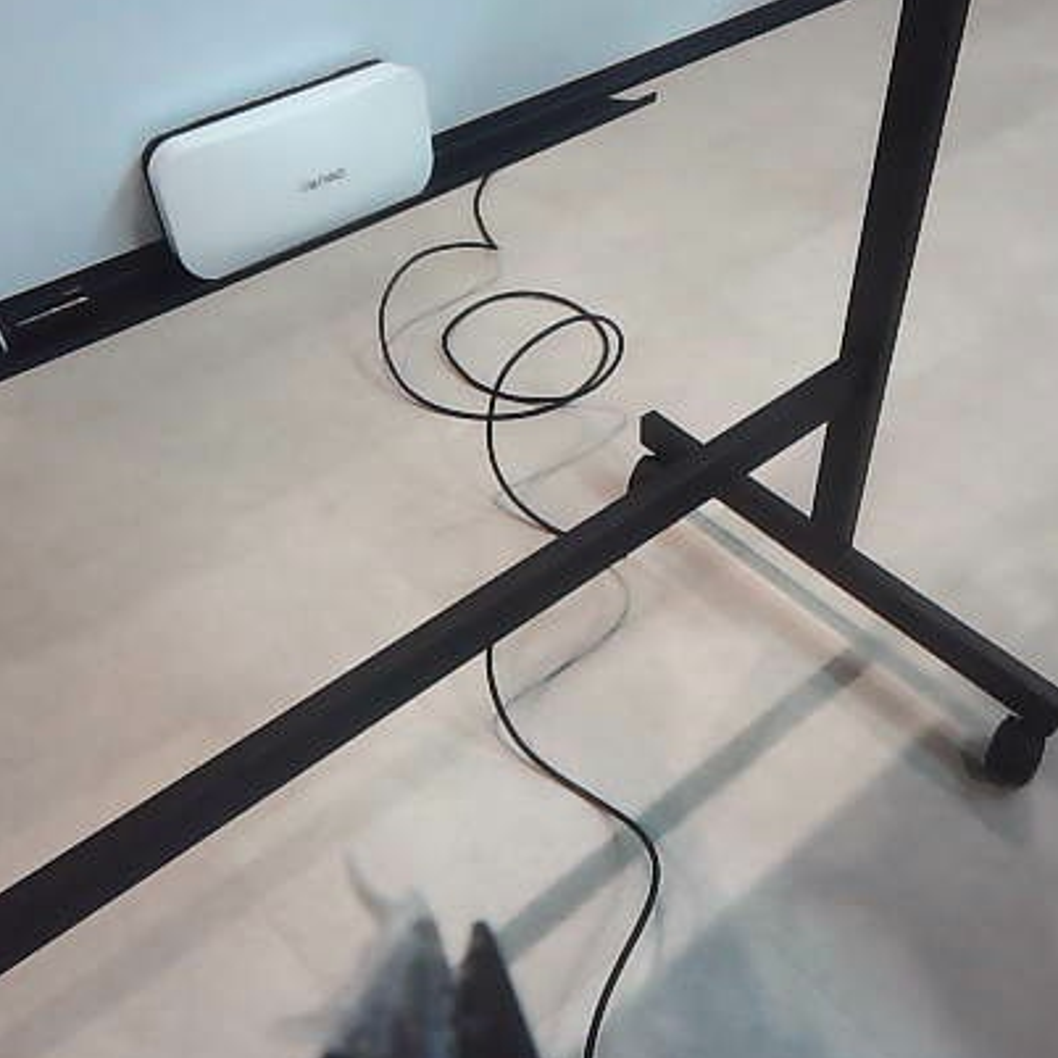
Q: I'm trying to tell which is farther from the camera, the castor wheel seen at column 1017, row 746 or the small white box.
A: castor wheel
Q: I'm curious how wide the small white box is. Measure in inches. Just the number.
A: 2.3
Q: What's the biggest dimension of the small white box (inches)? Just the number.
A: 5.1
